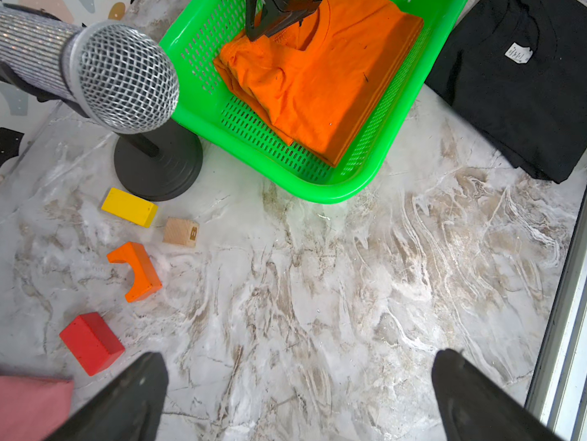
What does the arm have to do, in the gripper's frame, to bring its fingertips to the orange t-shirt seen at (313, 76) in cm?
right: 1.5cm, then up: 6.4cm, then forward: 35.4cm
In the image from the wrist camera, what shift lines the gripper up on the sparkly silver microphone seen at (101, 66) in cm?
left: 9.6cm, then up: 8.4cm
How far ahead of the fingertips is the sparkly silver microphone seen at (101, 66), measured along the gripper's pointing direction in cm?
around 8.4cm
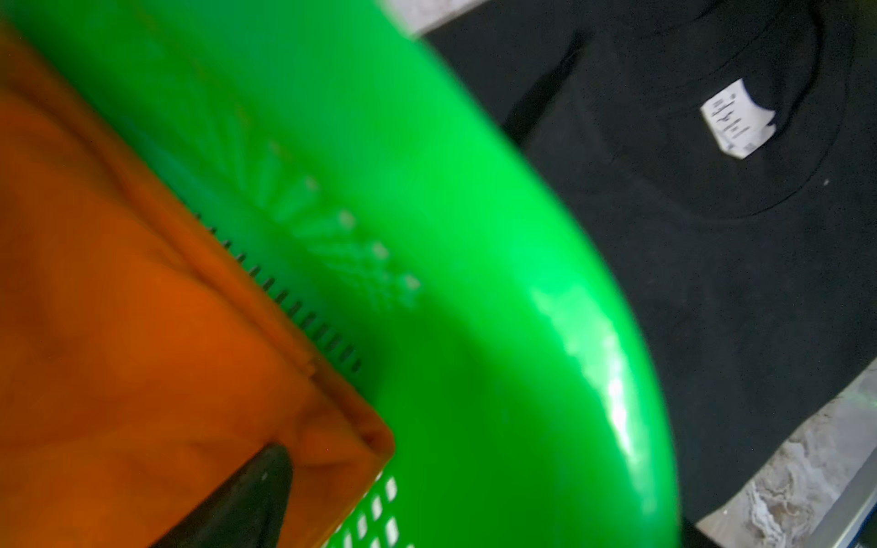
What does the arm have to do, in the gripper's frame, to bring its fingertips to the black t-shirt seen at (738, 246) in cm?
right: 14.7cm, then up: 3.6cm, then forward: 7.7cm
